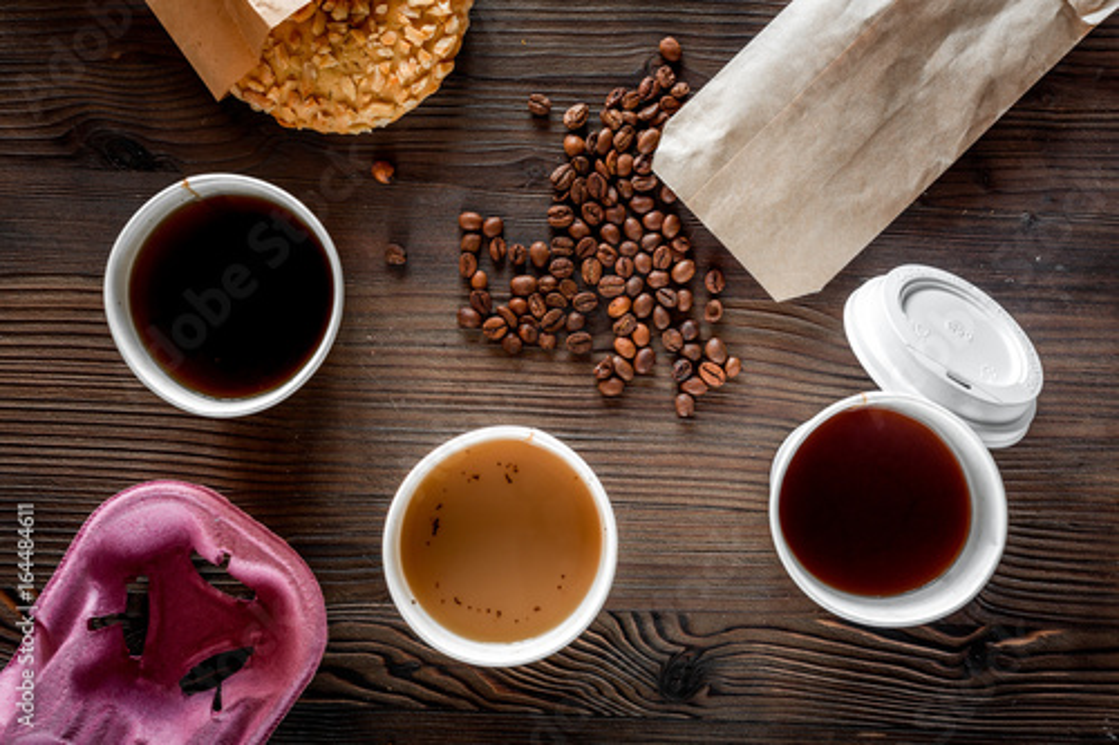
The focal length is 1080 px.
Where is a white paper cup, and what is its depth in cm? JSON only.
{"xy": [124, 309], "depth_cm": 40.7}
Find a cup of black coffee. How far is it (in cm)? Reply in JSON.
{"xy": [224, 294], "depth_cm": 41.4}
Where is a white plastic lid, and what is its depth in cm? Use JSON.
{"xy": [947, 350], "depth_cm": 41.8}
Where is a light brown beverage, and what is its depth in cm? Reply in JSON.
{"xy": [502, 542], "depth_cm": 42.0}
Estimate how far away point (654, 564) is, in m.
0.45
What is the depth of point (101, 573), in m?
0.42
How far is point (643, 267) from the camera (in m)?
0.45
